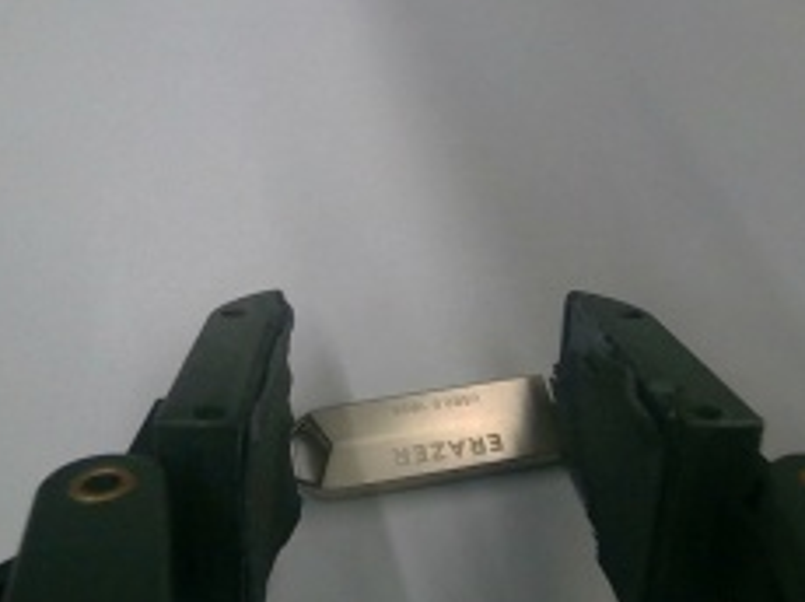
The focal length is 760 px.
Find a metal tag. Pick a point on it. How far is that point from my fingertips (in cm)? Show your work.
Where the fingertips would meet: at (423, 348), depth ≈ 11.2 cm
Metal tag: at (421, 442), depth ≈ 10.7 cm
Forward = object depth - fingertip depth = 10.7 - 11.2 = -0.5 cm
Right of the fingertips ≈ -0.1 cm
Down from the fingertips ≈ 1.3 cm
Total distance = √(forward² + right² + down²) = √((-0.5)² + (-0.1)² + 1.3²) = 1.4 cm
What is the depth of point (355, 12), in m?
0.16
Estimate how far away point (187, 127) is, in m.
0.14
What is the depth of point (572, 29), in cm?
15.4
